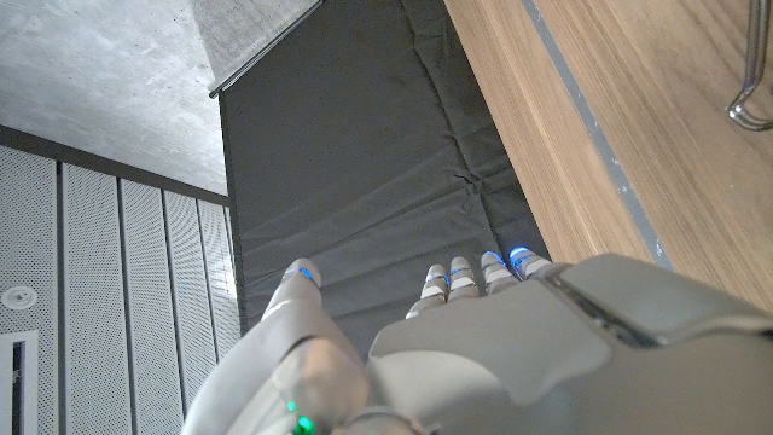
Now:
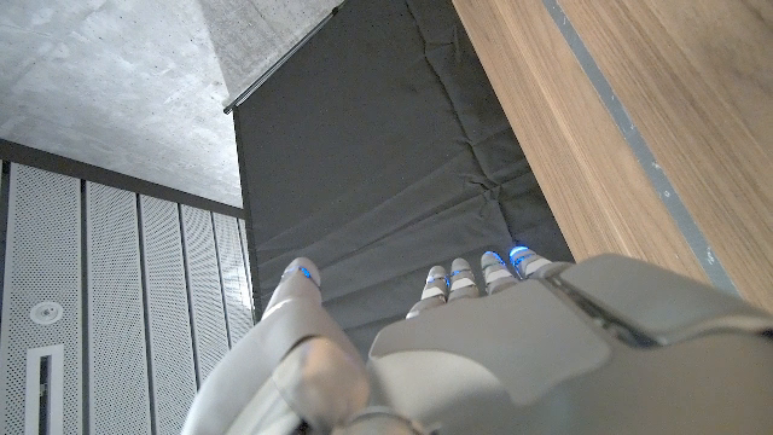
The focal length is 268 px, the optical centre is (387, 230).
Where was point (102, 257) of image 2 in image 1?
[79, 242]
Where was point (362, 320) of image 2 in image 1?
[346, 310]
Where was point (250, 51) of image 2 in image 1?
[237, 34]
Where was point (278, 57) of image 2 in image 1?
[266, 42]
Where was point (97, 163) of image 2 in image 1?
[74, 145]
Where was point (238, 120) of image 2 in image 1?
[224, 105]
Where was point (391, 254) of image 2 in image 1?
[376, 245]
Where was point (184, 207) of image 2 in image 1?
[168, 193]
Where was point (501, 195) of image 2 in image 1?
[483, 189]
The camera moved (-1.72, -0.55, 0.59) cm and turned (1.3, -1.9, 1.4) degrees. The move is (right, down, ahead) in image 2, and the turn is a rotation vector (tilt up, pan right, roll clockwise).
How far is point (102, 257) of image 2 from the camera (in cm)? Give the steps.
Same point in image 1: (79, 242)
Lens distortion: small
Without the rotation = (79, 242) rotated by (-1.3, 1.9, -1.4) degrees = (99, 255)
Shift in x = 99 - 102 = -3 px, too small to triangulate
Depth: about 115.5 cm
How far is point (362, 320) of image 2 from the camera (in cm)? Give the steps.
Same point in image 1: (346, 310)
Lens distortion: small
Without the rotation = (346, 310) rotated by (-1.3, 1.9, -1.4) degrees = (357, 317)
Shift in x = 357 - 362 = -5 px, too small to triangulate
Depth: about 71.3 cm
